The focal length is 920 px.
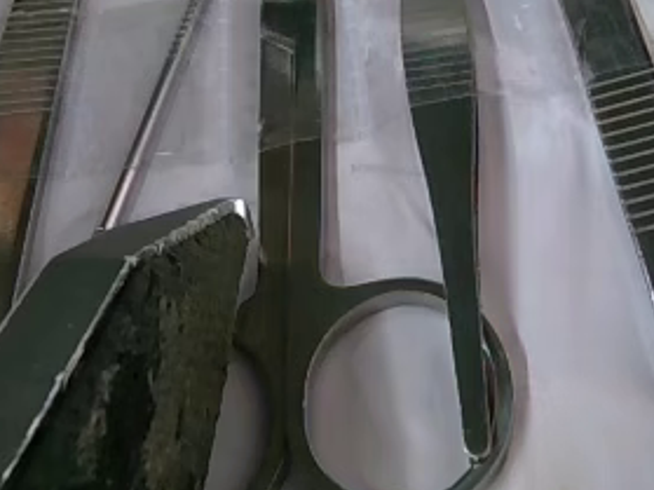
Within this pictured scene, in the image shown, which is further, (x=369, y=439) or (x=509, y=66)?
(x=509, y=66)

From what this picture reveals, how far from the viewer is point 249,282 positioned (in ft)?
0.35

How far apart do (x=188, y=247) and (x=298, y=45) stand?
4.4 cm

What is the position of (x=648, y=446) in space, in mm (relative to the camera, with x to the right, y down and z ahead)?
(31, 20, 88)

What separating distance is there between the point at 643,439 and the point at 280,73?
67mm

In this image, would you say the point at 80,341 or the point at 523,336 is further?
the point at 523,336

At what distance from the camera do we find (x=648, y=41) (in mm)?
116

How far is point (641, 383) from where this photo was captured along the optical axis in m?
0.09

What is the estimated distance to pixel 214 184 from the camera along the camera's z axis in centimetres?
11.6

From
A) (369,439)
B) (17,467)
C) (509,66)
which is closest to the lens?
(17,467)

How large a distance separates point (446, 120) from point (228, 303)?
36 mm

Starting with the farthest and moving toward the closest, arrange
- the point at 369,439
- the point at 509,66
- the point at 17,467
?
the point at 509,66, the point at 369,439, the point at 17,467

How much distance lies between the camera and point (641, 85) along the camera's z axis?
0.11 m

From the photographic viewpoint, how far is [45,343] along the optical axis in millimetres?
70

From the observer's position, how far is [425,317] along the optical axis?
0.331 feet

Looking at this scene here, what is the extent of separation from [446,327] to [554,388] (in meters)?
0.01

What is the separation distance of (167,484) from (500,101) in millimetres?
60

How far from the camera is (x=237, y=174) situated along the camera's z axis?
116mm

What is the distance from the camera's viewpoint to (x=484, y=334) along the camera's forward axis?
0.321 feet

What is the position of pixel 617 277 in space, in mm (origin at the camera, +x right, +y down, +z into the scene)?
(32, 4, 98)

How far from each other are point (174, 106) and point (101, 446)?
0.207ft

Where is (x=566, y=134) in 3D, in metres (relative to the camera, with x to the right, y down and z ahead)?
(0.029, -0.013, 0.109)

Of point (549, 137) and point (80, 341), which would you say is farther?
point (549, 137)
